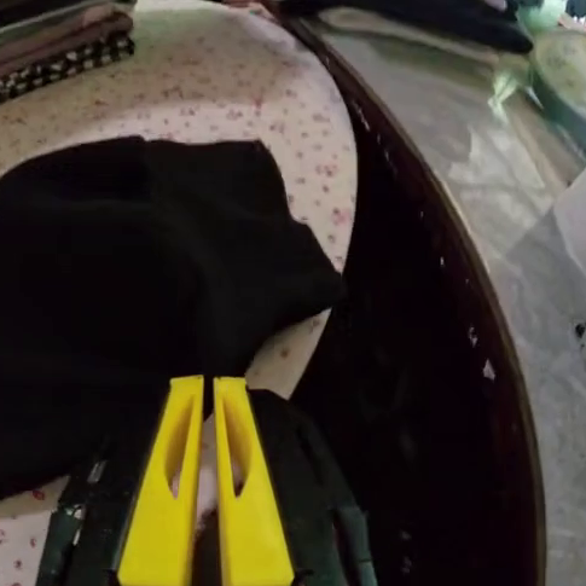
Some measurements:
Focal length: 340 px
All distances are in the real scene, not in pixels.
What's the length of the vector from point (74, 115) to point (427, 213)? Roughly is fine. 40 cm
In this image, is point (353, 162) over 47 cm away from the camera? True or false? false
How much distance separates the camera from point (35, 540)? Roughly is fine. 13 cm
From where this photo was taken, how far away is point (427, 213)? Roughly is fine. 30 cm
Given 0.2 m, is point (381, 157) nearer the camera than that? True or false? false
